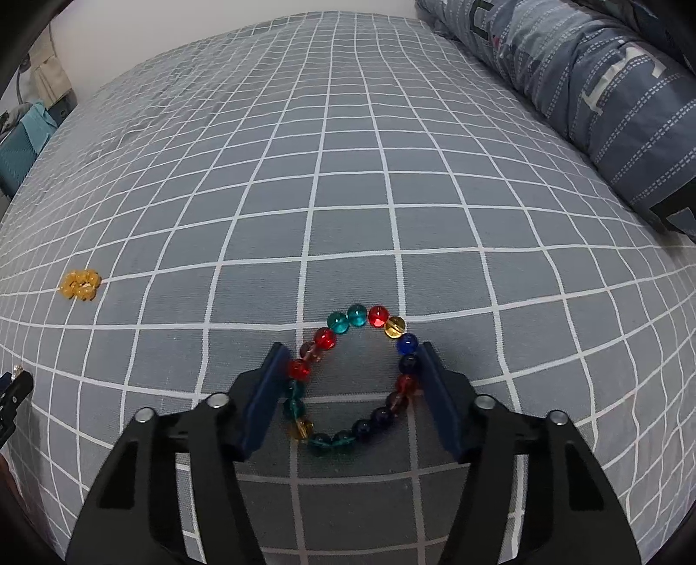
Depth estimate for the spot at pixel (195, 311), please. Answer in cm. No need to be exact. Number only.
12
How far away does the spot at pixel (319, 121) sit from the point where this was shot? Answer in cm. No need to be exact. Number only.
23
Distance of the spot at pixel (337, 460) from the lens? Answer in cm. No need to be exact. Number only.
9
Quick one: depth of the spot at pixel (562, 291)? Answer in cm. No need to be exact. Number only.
12
